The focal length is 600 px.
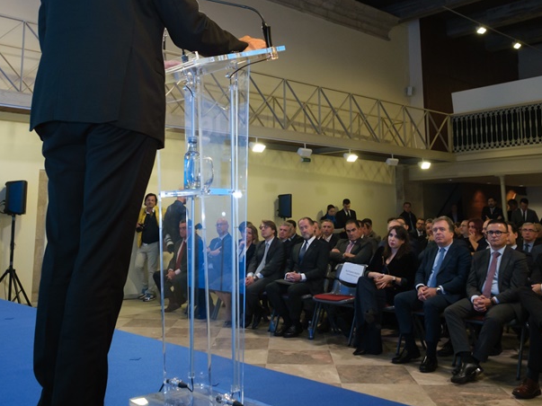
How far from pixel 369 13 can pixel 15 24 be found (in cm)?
697

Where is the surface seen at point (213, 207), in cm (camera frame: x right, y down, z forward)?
(-16, 1, 164)

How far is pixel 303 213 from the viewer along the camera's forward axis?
10.6m

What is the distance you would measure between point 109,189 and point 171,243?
640mm

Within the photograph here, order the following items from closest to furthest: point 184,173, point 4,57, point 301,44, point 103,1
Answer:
1. point 103,1
2. point 184,173
3. point 4,57
4. point 301,44

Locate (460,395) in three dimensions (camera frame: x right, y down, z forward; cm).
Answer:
(118, 118, 390)

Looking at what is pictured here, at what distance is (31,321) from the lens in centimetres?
324

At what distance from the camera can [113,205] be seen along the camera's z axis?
1250mm

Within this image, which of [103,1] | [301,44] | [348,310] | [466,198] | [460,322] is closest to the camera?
[103,1]

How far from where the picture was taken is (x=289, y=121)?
981 cm

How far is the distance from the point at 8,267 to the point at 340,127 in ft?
20.6

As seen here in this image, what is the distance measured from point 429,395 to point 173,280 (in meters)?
2.51

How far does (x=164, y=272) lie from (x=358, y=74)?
10498 mm

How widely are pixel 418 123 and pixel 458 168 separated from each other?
1.23m

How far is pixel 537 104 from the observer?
1128cm

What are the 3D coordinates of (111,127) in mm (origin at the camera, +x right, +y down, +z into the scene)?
(-334, -160, 1245)

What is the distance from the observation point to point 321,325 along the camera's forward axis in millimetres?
6265

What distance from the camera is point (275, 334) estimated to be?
6006 millimetres

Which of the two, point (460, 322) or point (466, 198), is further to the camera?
point (466, 198)

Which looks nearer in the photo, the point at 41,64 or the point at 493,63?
the point at 41,64

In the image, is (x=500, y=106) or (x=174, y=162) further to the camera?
(x=500, y=106)

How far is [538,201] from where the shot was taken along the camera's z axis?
14944 millimetres

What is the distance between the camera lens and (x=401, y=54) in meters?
12.7
